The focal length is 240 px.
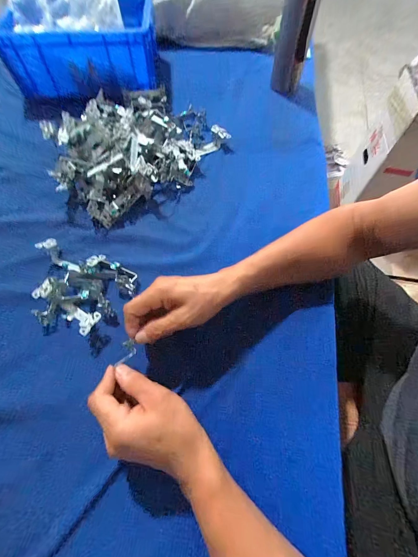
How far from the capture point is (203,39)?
2.745 ft

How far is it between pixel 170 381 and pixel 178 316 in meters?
0.10

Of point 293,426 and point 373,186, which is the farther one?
point 373,186

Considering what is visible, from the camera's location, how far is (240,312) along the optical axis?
0.36 m

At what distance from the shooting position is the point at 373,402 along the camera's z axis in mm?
432

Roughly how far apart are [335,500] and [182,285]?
30.5 centimetres

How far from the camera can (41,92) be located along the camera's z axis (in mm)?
584

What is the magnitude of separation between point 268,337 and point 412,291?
1053 mm

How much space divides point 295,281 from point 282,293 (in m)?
0.03

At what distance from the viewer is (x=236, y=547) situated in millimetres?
213

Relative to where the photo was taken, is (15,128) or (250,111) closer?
(15,128)

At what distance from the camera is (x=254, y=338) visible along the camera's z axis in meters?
0.36

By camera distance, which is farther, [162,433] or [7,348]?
[7,348]

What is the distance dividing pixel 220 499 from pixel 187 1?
109.9 centimetres

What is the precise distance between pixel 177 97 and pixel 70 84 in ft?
1.05

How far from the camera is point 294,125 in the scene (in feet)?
2.66

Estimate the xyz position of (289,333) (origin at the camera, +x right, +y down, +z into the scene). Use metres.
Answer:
(0.121, 0.084, 0.370)

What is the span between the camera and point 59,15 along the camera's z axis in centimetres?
60.6

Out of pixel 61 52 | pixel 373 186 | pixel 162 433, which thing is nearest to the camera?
pixel 162 433

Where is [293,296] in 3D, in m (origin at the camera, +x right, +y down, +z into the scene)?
(0.126, 0.028, 0.367)

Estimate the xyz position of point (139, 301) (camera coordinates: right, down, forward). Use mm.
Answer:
(-80, 27, 278)

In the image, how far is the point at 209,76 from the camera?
31.20 inches

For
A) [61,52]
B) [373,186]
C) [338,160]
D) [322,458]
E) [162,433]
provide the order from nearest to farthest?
[162,433], [322,458], [61,52], [373,186], [338,160]
